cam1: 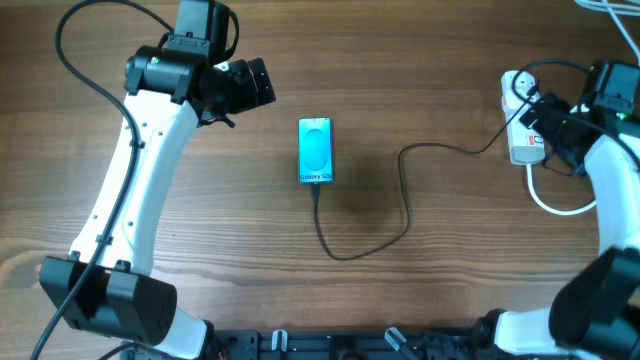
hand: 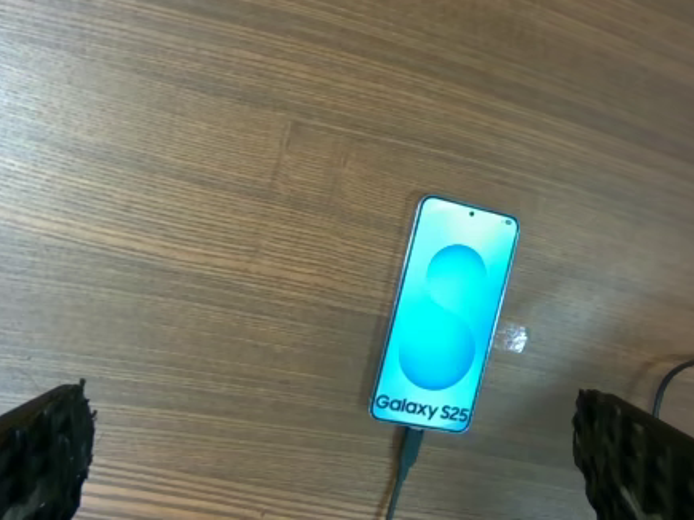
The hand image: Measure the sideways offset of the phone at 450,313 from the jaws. 0.069 meters to the right.
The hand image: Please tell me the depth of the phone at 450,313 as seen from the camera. Roughly 0.330 meters.
